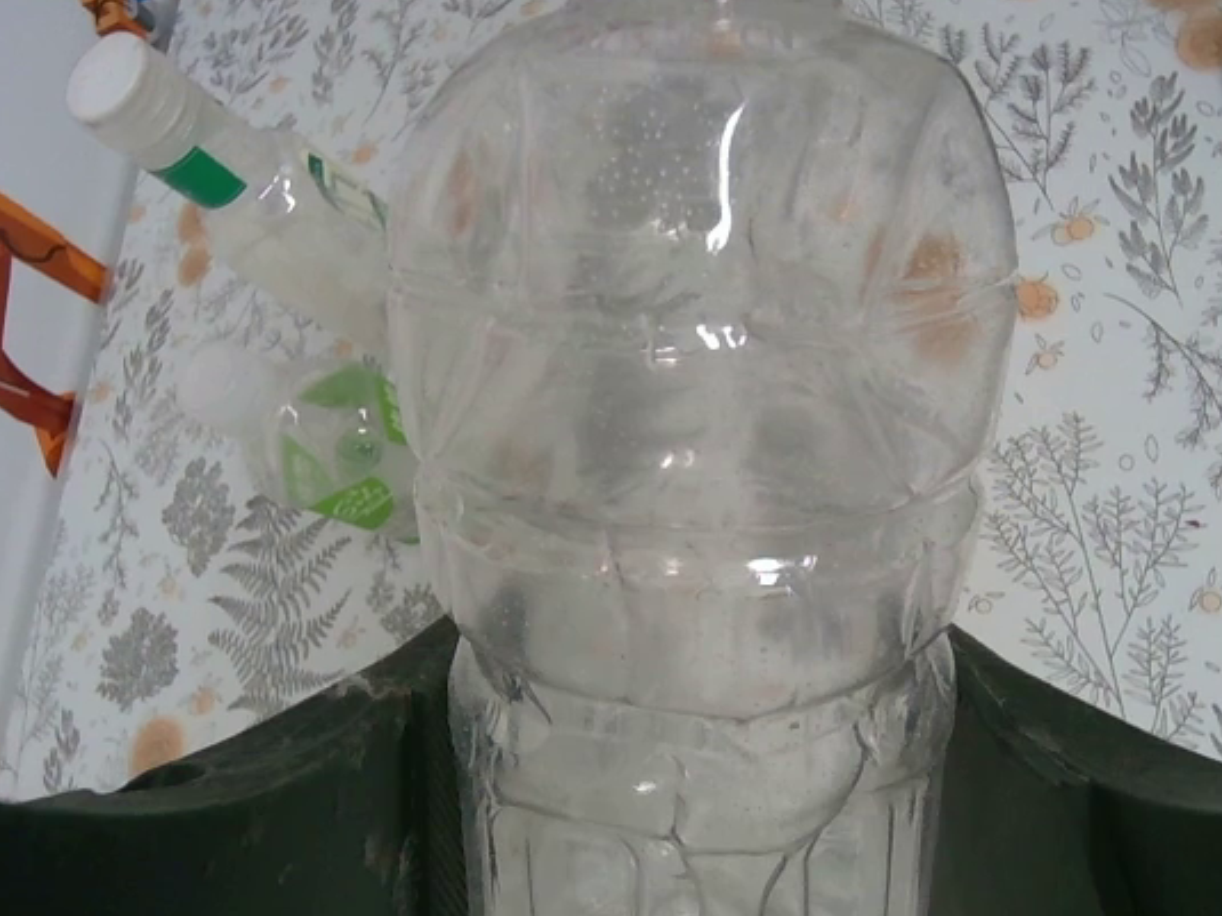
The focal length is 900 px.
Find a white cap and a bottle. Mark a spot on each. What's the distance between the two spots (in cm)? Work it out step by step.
White cap: at (229, 387), depth ≈ 32.9 cm
Bottle: at (295, 222), depth ≈ 39.1 cm
Offset in the image plane ≈ 8.0 cm
Depth offset = 39.1 - 32.9 = 6.2 cm
Straight-line distance = sqrt(offset in the image plane^2 + depth offset^2) = sqrt(8.0^2 + 6.2^2) = 10.1 cm
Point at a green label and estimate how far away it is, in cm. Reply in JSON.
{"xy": [197, 174], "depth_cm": 35.6}
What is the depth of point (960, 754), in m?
0.103
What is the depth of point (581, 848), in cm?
9.7
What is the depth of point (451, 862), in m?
0.102
